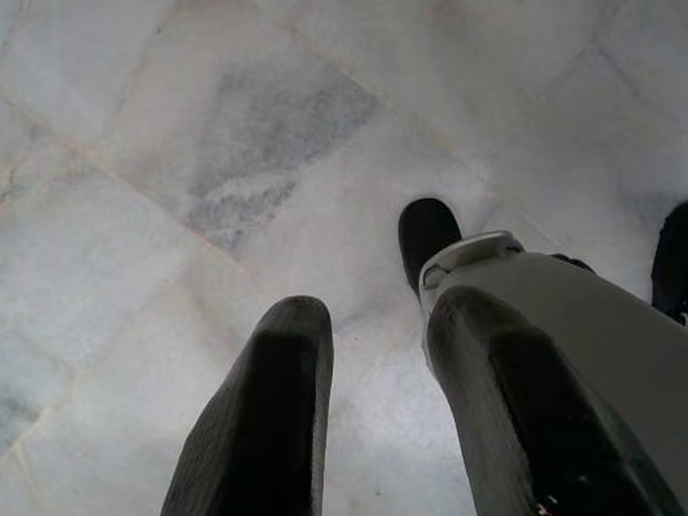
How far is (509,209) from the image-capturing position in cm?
62.4

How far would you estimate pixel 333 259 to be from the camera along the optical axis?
25.01 inches

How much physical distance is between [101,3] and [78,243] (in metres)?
0.282

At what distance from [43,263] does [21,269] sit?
0.031 m

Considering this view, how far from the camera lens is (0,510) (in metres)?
0.685

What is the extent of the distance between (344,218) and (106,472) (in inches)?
17.70

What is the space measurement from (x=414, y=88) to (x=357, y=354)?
0.322 metres

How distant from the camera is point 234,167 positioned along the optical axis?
0.629 meters

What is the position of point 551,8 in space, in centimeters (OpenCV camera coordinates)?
(23.4, -28.1, 60.1)

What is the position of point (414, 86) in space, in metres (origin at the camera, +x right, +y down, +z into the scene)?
(0.081, -0.196, 0.614)

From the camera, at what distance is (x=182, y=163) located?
24.86 inches

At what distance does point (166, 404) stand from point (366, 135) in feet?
1.359

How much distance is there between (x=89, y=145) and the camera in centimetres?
63.5

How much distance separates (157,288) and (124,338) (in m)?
0.079

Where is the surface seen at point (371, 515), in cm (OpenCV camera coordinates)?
(3.5, 32.8, 66.3)

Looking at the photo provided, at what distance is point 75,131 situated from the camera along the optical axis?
0.634m

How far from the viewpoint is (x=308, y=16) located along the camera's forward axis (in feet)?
2.002

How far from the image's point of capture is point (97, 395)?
26.23 inches
